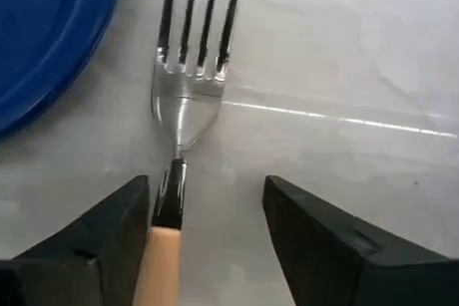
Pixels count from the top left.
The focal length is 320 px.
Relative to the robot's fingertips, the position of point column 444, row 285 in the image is lower.
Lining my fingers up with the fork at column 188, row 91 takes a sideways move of 9mm left.
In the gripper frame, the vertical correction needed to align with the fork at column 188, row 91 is 34mm up.
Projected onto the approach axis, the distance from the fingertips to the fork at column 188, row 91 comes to 10mm.
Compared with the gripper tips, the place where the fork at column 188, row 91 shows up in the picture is higher.
